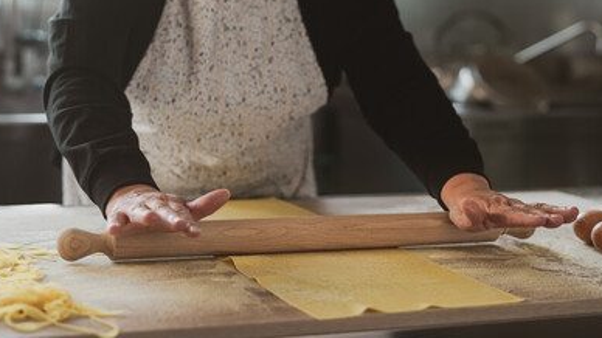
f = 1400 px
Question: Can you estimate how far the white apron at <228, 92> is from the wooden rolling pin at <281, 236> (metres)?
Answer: 0.47

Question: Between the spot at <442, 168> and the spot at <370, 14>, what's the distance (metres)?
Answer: 0.33

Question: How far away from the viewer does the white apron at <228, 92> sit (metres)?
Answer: 2.07

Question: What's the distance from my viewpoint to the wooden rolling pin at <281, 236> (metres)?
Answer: 1.65

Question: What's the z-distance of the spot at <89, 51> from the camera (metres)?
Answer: 1.85

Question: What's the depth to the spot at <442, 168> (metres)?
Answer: 1.85

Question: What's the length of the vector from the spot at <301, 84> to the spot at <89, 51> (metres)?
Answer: 0.38

